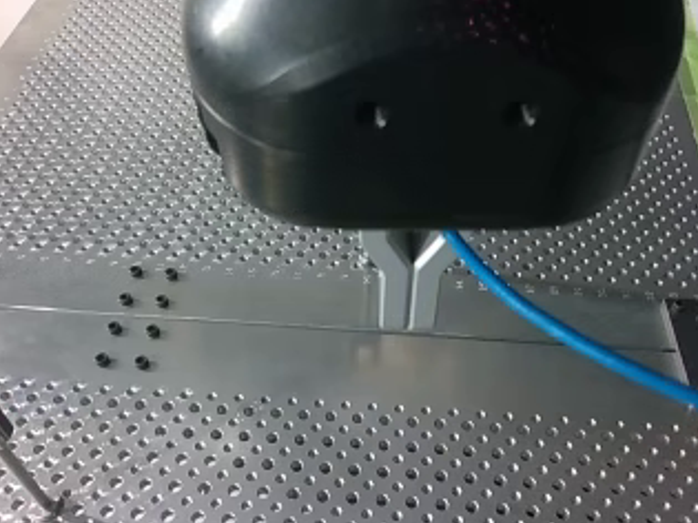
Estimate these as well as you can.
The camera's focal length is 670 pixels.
Operator: How much farther than point 83,402 is point 592,238 from the camera?
A) 11.7 cm
B) 5.9 cm
C) 23.2 cm
Robot: A
Operator: Give the depth of point 681,462 relative to the camera.
A) 156.2 cm
B) 85.3 cm
C) 46.6 cm
Robot: C
Operator: So how far is point 83,402 from point 100,47?
A) 25.5 cm
B) 13.4 cm
C) 48.7 cm
Robot: C
Operator: camera to point 100,47 distance pls
A) 51.4 cm
B) 81.3 cm
Robot: B
Operator: what is distance of point 94,63 to the camera
A) 79.1 cm
B) 43.0 cm
Robot: A
